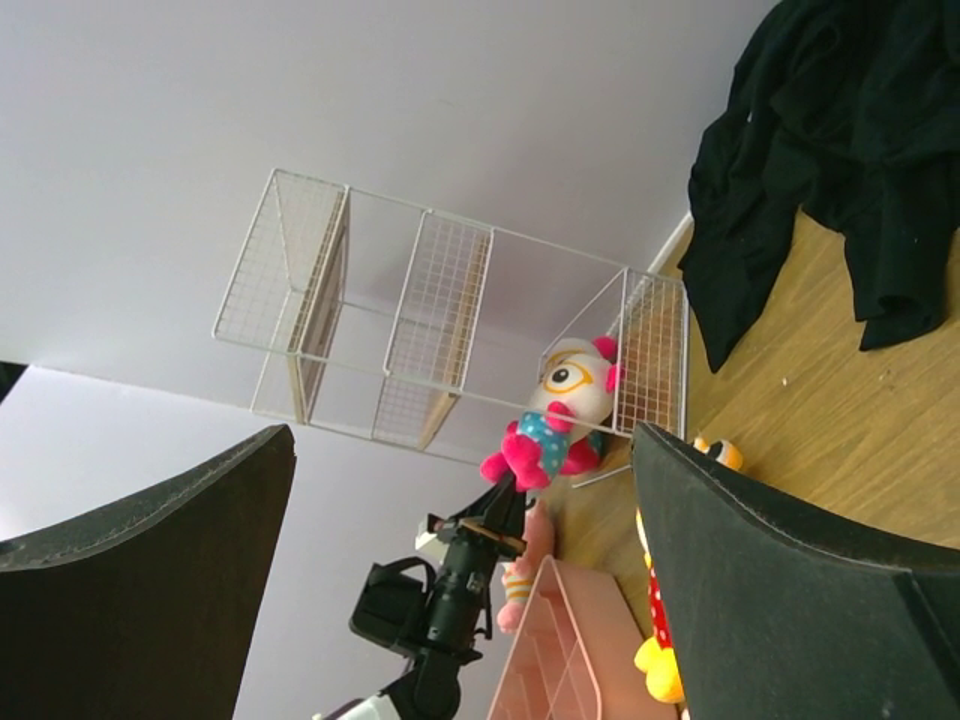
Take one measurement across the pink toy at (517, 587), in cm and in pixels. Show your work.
Physical size ≈ 18.4 cm
Edges: (501, 629), (547, 512)
Size in pixels = sqrt((547 - 501)^2 + (629 - 512)^2) = 126 px
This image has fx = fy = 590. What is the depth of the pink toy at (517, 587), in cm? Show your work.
Depth = focal length * physical size / size in pixels = 590 * 18.4 / 126 = 86.2 cm
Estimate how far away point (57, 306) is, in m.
0.937
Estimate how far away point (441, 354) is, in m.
0.956
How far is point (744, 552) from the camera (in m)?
0.085
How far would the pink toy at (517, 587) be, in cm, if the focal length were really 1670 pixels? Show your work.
Depth = focal length * physical size / size in pixels = 1670 * 18.4 / 126 = 243.9 cm
